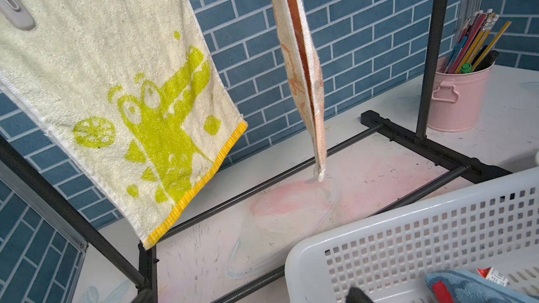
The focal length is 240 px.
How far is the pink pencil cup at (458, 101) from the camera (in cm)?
44.3
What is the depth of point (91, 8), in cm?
22.1
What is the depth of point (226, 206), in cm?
50.1
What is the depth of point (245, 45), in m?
0.54
